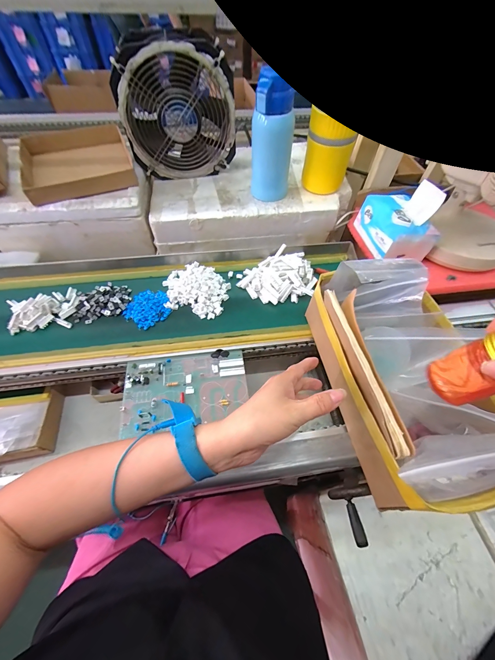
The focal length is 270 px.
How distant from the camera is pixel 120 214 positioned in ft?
1.797

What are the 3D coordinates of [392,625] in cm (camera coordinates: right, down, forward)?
(23.9, 48.9, 44.3)

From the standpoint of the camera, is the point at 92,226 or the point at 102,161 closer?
the point at 92,226

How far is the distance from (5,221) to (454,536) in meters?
1.068

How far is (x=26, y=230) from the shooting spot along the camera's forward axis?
561 millimetres

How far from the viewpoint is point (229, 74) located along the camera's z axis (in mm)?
488

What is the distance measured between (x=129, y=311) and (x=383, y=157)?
593 millimetres

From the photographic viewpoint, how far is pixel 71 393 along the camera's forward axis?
50.9 centimetres

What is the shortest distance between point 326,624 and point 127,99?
1.189 m

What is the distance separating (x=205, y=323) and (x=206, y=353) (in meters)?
0.057

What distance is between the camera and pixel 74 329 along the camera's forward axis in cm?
46.9

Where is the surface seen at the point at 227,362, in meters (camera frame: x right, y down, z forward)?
(-0.032, 0.054, 0.440)

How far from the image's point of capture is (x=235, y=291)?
516 mm

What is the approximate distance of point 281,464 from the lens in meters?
0.353

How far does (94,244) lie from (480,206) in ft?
2.951

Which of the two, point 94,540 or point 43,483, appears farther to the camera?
point 94,540

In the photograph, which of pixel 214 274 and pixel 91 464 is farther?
pixel 214 274

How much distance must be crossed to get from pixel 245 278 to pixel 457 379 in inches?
14.89

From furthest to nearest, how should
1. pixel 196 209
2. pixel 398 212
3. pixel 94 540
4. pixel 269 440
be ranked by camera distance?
pixel 196 209 > pixel 398 212 > pixel 94 540 > pixel 269 440

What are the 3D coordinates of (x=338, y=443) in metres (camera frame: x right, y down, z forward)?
(0.125, 0.156, 0.368)

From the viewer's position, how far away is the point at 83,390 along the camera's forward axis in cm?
51.6

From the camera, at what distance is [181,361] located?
44.2 cm

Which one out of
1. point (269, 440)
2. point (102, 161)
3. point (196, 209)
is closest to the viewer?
point (269, 440)
